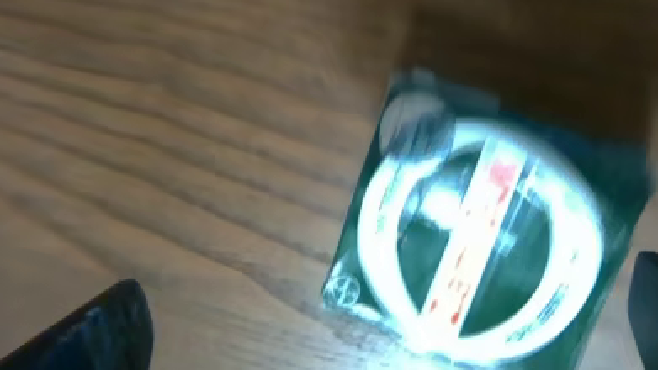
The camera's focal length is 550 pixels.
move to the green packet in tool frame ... Right 3 cm, up 0 cm, forward 3 cm
